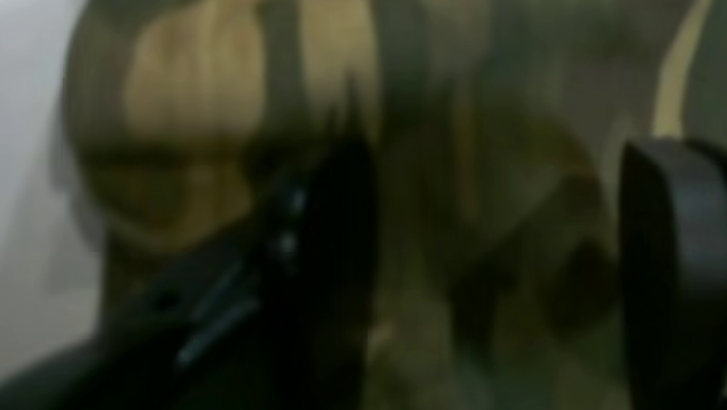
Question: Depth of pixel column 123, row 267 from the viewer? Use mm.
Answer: 125 mm.

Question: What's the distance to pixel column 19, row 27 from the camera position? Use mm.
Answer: 125 mm.

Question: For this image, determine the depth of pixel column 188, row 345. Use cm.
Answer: 8.1 cm.

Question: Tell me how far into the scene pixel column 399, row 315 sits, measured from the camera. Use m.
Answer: 0.131 m.

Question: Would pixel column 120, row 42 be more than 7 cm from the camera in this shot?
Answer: Yes.

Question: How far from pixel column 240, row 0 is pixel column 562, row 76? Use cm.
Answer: 5.5 cm.

